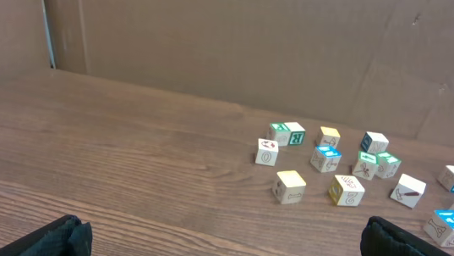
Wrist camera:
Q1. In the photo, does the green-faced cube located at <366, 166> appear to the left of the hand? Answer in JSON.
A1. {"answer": false}

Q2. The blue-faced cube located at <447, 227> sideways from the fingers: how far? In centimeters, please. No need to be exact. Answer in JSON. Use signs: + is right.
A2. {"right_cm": 27}

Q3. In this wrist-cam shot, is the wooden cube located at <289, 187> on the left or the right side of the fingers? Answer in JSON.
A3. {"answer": "right"}

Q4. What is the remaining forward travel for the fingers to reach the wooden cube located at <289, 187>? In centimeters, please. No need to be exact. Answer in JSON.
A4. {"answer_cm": 21}

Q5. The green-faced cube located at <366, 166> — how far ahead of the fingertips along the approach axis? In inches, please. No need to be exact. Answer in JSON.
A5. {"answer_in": 11}

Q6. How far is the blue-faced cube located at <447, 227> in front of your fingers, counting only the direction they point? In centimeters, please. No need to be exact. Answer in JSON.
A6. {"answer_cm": 17}

